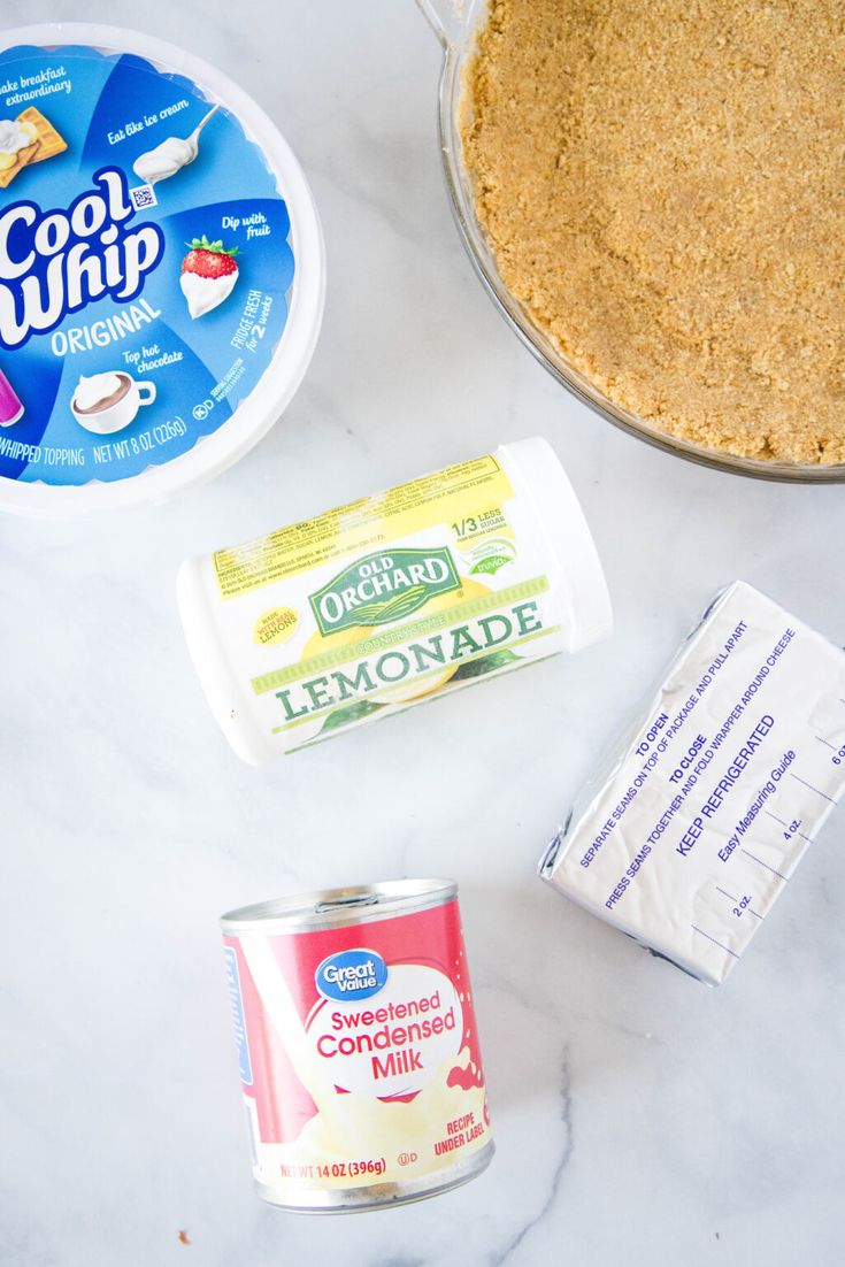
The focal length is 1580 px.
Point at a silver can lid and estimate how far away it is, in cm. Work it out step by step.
Pixel: (339, 905)
Opposite edges: (221, 922), (456, 890)
Apparent span = sqrt((456 - 221)**2 + (922 - 890)**2) = 237 px
Physical span ~ 7.2 cm
Depth = focal length * physical span / apparent span = 1580 * 7.2 / 237 = 48.0 cm
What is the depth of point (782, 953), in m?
0.548
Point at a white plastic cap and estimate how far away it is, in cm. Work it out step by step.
Pixel: (566, 537)
Opposite edges: (530, 442), (600, 638)
Apparent span = sqrt((600 - 530)**2 + (638 - 442)**2) = 208 px
Physical span ~ 6.5 cm
Depth = focal length * physical span / apparent span = 1580 * 6.5 / 208 = 49.4 cm
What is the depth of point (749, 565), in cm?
55.1
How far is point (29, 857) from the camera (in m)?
0.549
